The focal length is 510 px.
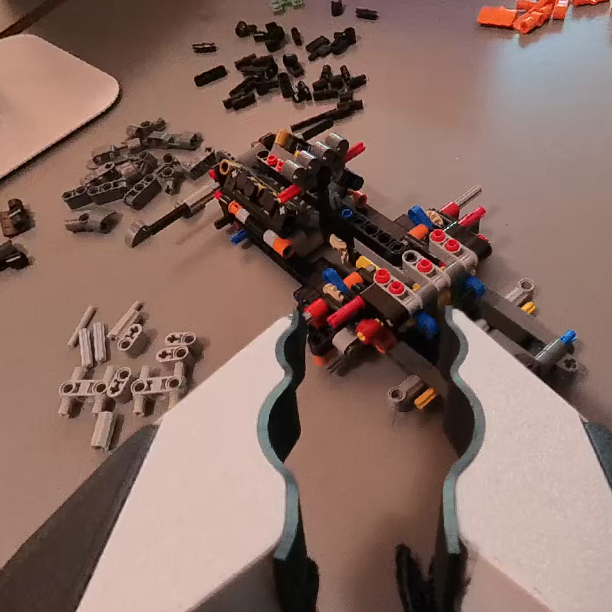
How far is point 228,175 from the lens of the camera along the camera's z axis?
273 millimetres

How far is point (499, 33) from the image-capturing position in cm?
35.7

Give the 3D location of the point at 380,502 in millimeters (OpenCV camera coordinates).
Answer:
(30, 76, 186)

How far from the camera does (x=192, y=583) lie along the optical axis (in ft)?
0.212

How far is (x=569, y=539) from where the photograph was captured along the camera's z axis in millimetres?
63

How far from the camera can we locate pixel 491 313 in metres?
0.217

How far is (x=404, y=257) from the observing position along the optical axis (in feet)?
0.695

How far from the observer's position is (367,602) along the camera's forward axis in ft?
0.545

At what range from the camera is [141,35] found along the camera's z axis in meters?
0.454

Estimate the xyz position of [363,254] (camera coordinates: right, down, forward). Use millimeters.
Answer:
(29, -22, 235)

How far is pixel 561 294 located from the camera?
223 mm
